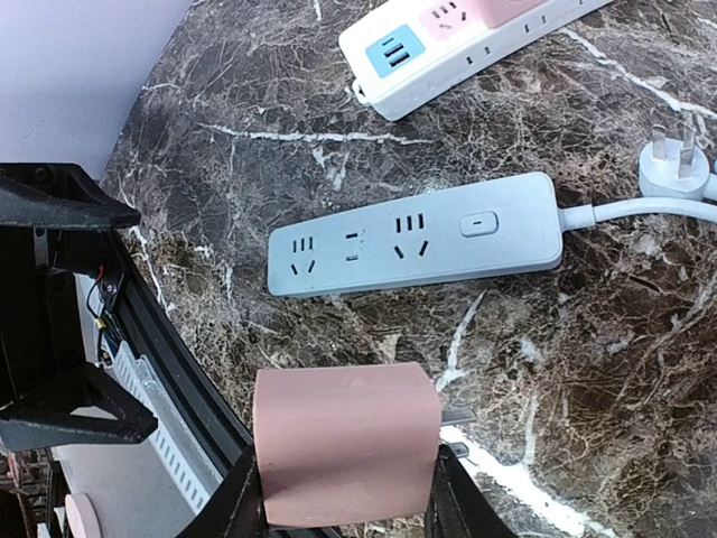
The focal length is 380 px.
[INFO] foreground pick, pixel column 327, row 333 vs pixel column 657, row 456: pixel column 657, row 456
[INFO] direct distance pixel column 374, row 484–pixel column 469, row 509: 0.025 meters
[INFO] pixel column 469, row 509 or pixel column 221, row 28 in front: pixel column 469, row 509
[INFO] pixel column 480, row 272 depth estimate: 0.173 meters
